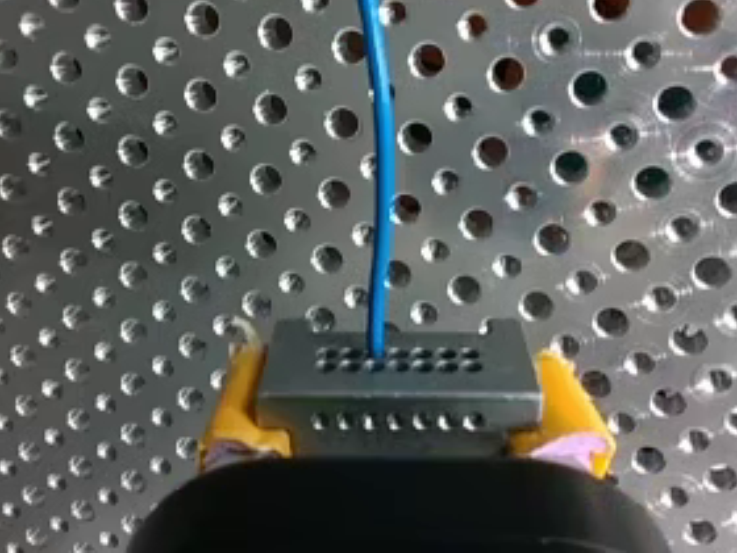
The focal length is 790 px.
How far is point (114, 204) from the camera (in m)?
0.235
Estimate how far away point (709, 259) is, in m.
0.204
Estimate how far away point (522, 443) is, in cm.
11.4
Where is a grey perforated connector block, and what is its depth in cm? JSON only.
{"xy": [432, 401], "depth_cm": 11.2}
